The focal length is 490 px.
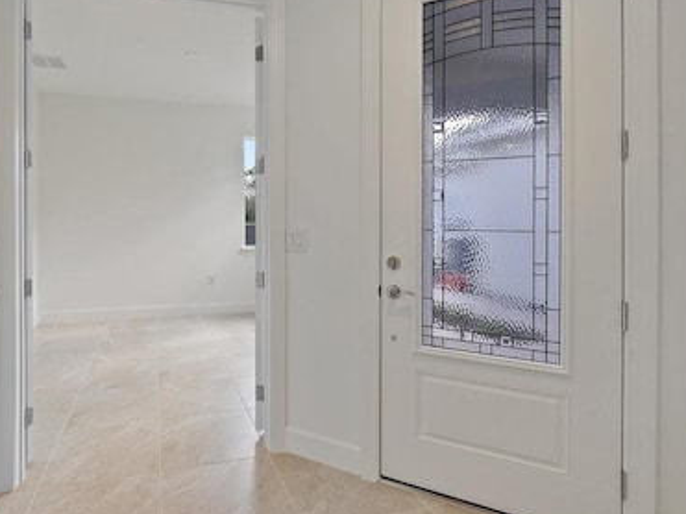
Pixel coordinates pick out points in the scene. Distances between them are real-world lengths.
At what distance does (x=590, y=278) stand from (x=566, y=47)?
0.83 metres

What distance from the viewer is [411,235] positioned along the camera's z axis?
215 centimetres

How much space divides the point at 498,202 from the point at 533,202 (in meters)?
0.12

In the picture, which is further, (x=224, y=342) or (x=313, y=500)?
(x=224, y=342)

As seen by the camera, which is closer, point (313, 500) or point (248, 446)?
point (313, 500)

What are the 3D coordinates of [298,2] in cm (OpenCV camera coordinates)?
(-23, -126, 234)

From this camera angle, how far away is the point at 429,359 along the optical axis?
218 cm

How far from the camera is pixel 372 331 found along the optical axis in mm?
2255

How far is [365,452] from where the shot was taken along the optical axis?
7.63ft

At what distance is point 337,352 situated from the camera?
2.38m

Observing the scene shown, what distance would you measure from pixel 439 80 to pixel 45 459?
8.31 feet

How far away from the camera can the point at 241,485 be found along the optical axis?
2.22m

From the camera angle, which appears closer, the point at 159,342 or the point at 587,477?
the point at 587,477

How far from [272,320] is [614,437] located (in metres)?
1.44

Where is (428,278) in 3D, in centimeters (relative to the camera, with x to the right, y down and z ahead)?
(34, 8, 216)

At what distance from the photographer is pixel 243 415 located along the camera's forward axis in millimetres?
3028

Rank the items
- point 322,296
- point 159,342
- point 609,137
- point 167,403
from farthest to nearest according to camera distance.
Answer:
point 159,342, point 167,403, point 322,296, point 609,137

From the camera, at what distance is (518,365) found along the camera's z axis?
2.03m

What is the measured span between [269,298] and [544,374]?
4.08 ft

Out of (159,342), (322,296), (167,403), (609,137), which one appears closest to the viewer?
(609,137)

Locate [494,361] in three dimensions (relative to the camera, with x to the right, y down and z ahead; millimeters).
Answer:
(569, 398, 2067)

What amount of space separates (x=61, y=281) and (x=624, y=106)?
18.2ft

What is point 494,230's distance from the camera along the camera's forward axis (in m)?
2.03
